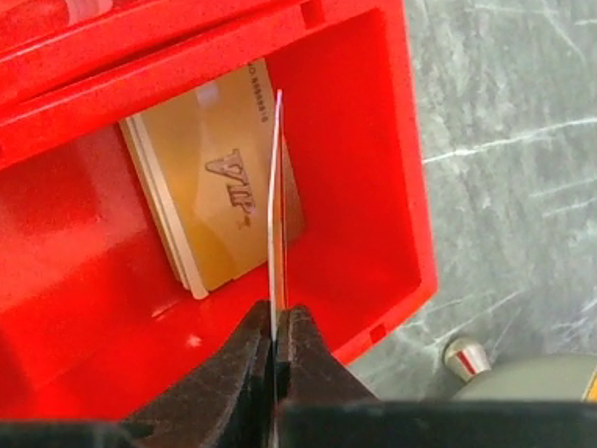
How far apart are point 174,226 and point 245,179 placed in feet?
0.111

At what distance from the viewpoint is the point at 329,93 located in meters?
0.216

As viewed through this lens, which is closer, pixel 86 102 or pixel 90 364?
pixel 86 102

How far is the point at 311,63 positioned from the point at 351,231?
68mm

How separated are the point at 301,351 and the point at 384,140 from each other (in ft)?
0.377

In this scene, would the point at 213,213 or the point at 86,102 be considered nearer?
the point at 86,102

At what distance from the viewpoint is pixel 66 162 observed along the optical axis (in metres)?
0.212

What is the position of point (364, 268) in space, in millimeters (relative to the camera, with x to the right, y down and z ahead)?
(26, 18, 242)

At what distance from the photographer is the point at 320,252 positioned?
26.0 centimetres

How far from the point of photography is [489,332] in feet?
1.366

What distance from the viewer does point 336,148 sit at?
22.9 centimetres

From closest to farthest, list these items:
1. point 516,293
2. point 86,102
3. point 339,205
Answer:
point 86,102 → point 339,205 → point 516,293

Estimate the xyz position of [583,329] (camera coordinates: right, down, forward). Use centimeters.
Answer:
(23.9, 8.9, 51.1)

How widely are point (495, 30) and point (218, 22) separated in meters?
0.233

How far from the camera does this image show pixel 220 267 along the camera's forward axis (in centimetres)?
24.9

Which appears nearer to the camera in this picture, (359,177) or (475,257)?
(359,177)

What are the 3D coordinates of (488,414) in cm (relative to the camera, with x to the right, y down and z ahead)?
(1.0, 1.0, 3.3)

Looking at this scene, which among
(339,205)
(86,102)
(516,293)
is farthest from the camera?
(516,293)

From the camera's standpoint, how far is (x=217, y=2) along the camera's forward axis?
14.9cm

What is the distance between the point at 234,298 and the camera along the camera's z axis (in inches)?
9.72

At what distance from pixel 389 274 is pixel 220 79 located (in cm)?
9.6

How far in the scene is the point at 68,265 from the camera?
8.69 inches

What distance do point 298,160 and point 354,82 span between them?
0.057 m
